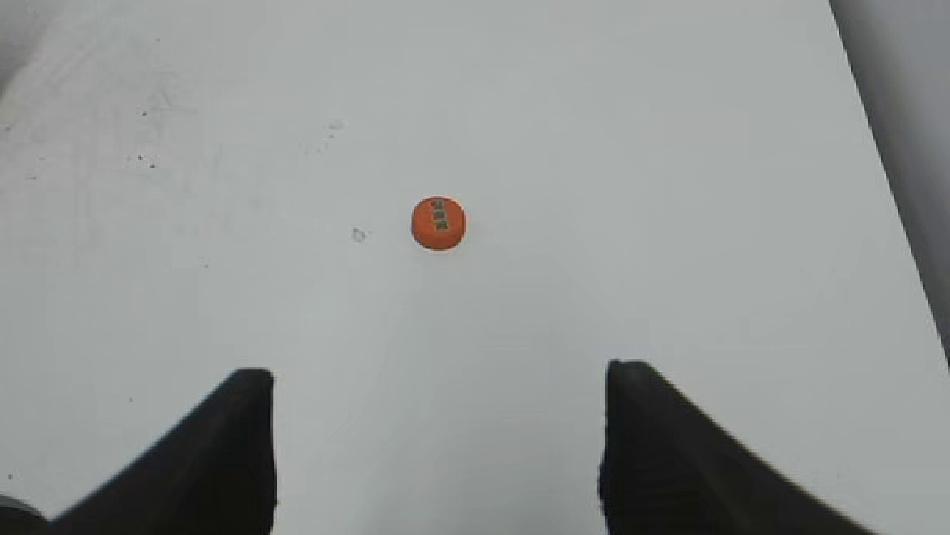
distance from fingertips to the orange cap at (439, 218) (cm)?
29.8
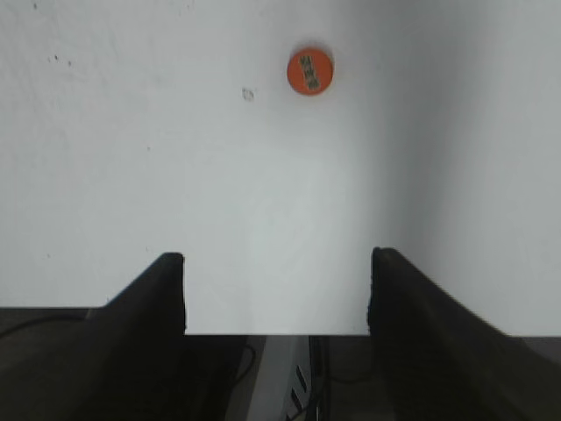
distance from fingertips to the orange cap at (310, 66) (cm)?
17.4
